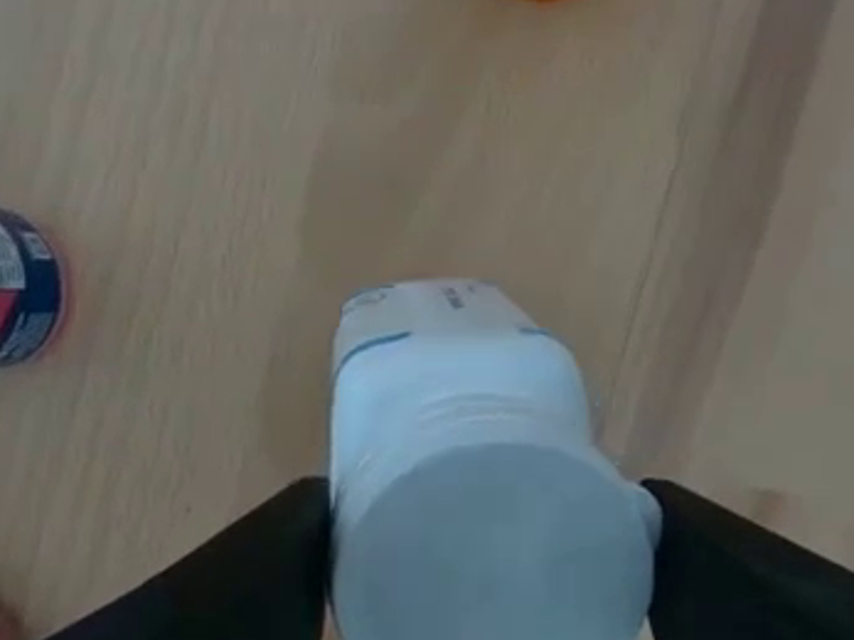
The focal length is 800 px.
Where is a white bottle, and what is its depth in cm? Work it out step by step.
Location: (498, 528)
Opposite edges: (335, 504), (653, 504)
Size in the image = 653 - 335 = 318 px
Physical size ≈ 3.8 cm
Depth = focal length * physical size / size in the image = 800 * 3.8 / 318 = 9.6 cm
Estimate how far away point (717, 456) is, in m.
0.330
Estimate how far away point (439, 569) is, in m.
0.092
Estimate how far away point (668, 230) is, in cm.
32.2
